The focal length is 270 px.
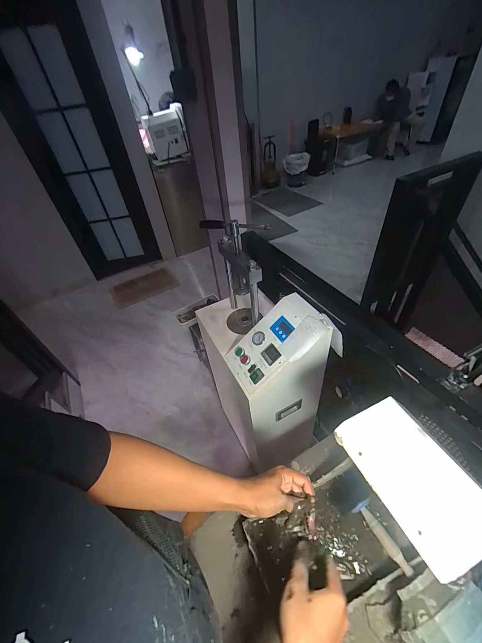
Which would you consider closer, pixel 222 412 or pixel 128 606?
pixel 128 606

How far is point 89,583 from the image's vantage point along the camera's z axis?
0.788 feet

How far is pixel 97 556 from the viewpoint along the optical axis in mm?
260

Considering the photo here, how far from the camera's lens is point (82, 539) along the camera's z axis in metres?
0.252

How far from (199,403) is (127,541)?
1331 millimetres

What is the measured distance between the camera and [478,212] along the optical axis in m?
1.649

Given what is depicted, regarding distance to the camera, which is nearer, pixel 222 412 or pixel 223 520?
pixel 223 520

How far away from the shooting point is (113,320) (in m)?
2.133

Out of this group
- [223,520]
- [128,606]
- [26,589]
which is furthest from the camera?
[223,520]

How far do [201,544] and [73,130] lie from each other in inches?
97.49

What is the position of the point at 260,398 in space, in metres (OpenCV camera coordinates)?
(0.057, 0.221, 0.777)

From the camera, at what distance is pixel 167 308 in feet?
7.153

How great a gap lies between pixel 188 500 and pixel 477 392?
0.607 meters

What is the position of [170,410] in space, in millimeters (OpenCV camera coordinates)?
(-417, 520, 1587)

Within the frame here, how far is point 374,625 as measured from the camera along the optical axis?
1.554 feet

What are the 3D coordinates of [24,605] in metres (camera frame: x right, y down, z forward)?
(-0.153, 0.200, 0.190)

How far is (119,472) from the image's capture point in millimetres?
405

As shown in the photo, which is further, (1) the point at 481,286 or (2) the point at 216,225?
(1) the point at 481,286

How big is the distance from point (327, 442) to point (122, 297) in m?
2.064

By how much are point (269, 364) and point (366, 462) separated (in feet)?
1.316

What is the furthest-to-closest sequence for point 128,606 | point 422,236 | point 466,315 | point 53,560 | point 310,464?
point 466,315 → point 422,236 → point 310,464 → point 128,606 → point 53,560

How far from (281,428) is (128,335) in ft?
4.856

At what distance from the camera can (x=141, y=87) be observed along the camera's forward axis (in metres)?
1.940
